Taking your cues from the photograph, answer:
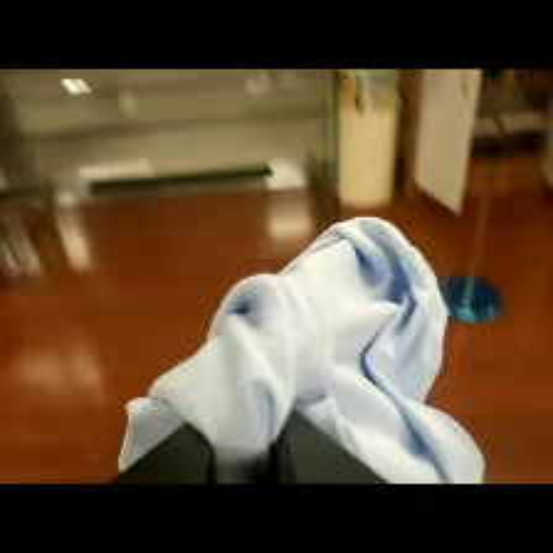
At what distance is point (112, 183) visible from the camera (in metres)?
2.690

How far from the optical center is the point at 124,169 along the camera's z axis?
265.7cm

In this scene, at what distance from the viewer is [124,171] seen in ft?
8.733
